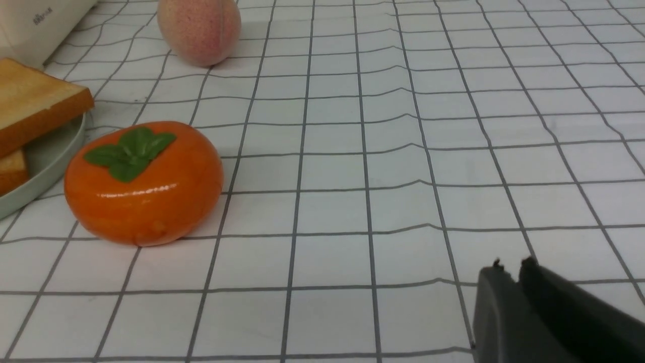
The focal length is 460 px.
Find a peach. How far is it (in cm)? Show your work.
Position in the image: (200, 23)
Endpoints: (161, 33), (239, 33)
Span in pixels = 239 - 161 = 78 px
Physical span ≈ 6.9 cm
Distance = focal length × physical span / span in pixels = 460 × 6.9 / 78 = 40.7 cm
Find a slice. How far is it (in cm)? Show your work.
Position in the image: (14, 174)
Endpoints: (14, 150), (14, 188)
Span in pixels = 188 - 150 = 38 px
Physical span ≈ 2.8 cm
Distance = focal length × physical span / span in pixels = 460 × 2.8 / 38 = 33.9 cm
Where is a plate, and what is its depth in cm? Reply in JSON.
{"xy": [50, 152], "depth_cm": 34.8}
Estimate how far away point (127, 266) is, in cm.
27.2
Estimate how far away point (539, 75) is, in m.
0.399
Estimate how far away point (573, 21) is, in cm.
47.1
